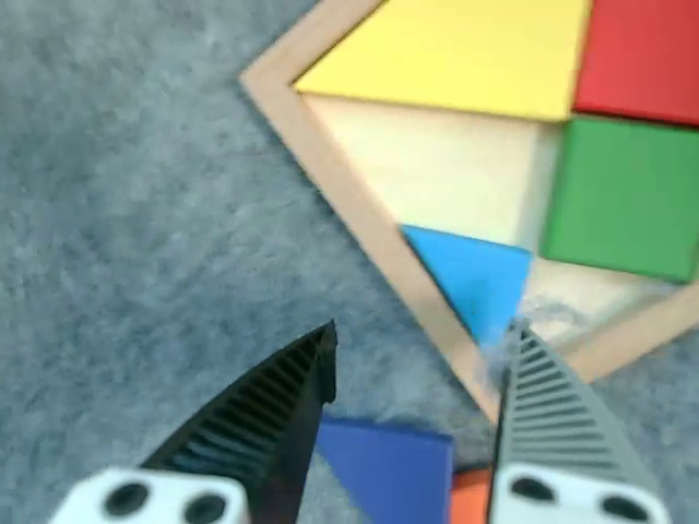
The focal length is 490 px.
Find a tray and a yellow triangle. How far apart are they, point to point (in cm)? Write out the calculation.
Tray: pixel (328, 182), depth ≈ 13.6 cm
Yellow triangle: pixel (459, 55), depth ≈ 12.2 cm
Gap across the image ≈ 4.4 cm
Depth gap = 13.6 - 12.2 = 1.4 cm
Total distance = √(gap across the image² + depth gap²) = √(4.4² + 1.4²) = 4.6 cm
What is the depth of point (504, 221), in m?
0.14
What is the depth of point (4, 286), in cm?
17.2
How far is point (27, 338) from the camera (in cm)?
17.5
